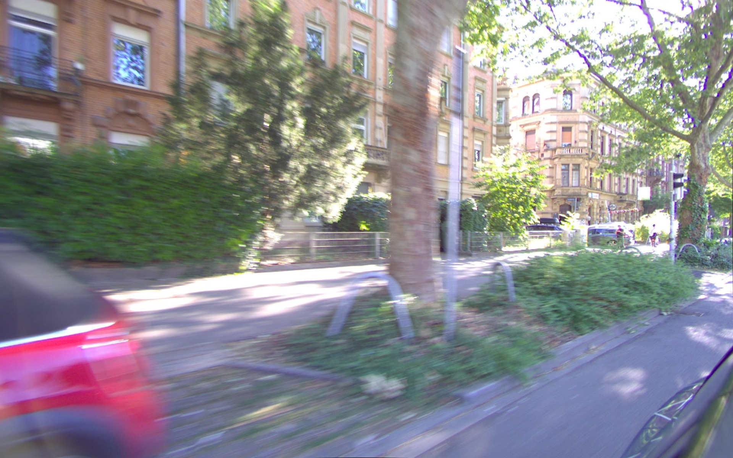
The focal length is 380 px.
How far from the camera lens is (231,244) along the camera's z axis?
30.1 feet

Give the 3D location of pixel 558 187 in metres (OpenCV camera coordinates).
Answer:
(19.29, -3.48, 37.09)

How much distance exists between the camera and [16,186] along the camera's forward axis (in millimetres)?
6593

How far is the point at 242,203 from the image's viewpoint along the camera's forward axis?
9.22 m

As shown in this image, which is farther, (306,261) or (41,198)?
(306,261)

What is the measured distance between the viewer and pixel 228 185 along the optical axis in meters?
8.99

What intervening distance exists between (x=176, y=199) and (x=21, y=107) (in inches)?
296

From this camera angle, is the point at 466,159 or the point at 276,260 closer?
the point at 276,260

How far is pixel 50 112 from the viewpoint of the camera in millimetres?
11869

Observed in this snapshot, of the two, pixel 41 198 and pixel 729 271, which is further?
pixel 729 271

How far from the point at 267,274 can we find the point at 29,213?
4.55 m

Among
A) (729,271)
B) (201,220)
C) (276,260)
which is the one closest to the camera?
(201,220)

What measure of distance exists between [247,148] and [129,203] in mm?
3162

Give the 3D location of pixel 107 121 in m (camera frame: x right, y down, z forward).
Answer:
(-8.63, -3.38, 12.89)

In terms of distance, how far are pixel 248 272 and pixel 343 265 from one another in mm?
2914

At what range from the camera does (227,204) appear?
911 cm

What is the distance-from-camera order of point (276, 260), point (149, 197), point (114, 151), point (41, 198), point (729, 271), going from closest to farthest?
1. point (41, 198)
2. point (114, 151)
3. point (149, 197)
4. point (276, 260)
5. point (729, 271)

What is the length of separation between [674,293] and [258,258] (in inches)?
386

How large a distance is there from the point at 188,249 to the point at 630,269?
28.7 feet

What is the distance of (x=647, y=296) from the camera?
5.93 meters

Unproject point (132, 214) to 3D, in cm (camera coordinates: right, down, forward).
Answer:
(-470, -19, 778)

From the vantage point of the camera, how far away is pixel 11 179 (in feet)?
21.7

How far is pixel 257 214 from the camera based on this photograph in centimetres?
968
